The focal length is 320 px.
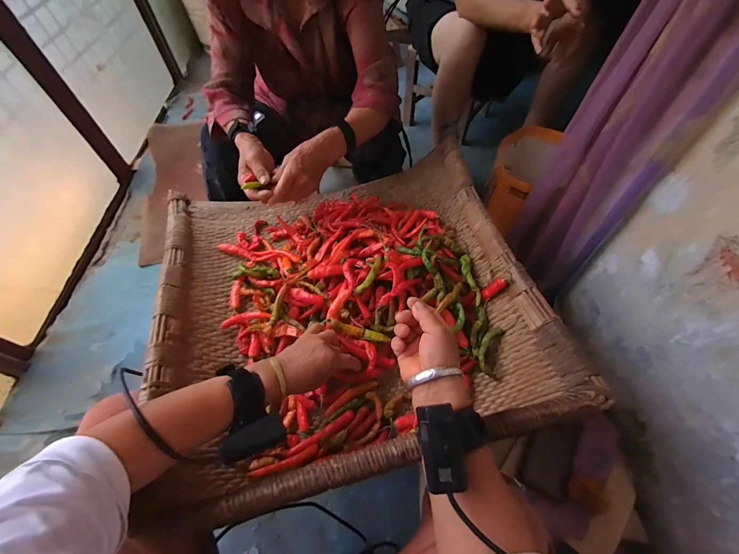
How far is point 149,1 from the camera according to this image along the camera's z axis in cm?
156.5

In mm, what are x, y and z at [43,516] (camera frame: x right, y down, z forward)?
(-227, 167, 222)

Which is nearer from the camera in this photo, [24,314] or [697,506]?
[697,506]

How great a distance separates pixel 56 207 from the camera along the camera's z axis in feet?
3.36

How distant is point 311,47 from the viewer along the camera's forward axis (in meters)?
0.70

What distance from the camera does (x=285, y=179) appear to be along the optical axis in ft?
1.86

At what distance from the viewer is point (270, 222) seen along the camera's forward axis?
72.8 cm

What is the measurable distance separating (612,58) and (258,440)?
28.90 inches

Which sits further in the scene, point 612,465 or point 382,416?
point 612,465

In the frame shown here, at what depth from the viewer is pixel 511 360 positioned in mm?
498

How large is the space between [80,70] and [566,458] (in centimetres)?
187.9

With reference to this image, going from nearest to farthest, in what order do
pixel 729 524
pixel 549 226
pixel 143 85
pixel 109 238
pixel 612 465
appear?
1. pixel 729 524
2. pixel 612 465
3. pixel 549 226
4. pixel 109 238
5. pixel 143 85

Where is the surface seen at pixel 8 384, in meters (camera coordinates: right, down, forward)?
(-0.932, 0.277, 0.823)

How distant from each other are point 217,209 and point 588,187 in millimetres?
760

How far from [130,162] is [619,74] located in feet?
5.57

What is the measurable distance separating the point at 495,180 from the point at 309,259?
1.945 feet

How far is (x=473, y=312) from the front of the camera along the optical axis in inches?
21.56

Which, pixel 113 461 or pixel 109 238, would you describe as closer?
pixel 113 461

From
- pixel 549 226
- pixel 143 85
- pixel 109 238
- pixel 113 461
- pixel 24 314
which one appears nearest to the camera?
pixel 113 461

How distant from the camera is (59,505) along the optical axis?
0.760 feet

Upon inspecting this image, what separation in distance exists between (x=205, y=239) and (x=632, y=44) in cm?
80.1

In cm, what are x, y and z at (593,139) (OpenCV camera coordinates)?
(38.4, -23.6, 54.3)

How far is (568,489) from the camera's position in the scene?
546 millimetres
